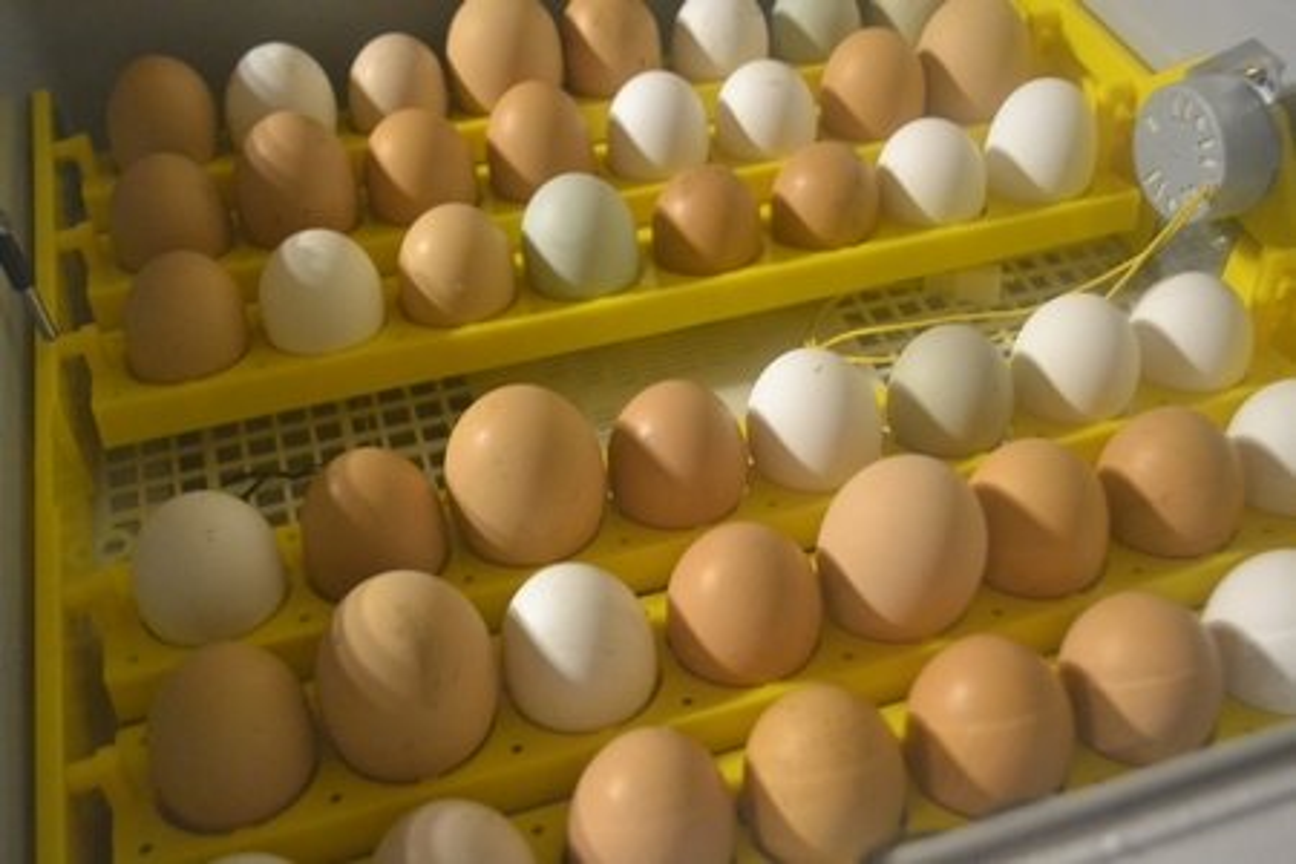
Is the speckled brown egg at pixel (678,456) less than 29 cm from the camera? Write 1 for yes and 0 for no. 0
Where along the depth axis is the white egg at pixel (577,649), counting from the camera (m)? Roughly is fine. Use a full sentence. From the lens, the white egg at pixel (577,649) is about 0.60 m away.
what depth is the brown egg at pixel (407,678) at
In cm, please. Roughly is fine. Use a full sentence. The brown egg at pixel (407,678) lies at roughly 58 cm from the camera.
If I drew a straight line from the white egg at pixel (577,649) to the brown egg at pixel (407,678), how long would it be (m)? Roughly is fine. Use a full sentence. The straight-line distance between the white egg at pixel (577,649) and the brown egg at pixel (407,678) is 0.05 m.
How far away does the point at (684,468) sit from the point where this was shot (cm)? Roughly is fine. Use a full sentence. Relative to the camera, the point at (684,468) sits at a depth of 65 cm.
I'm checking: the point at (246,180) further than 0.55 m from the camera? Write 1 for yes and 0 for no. 1
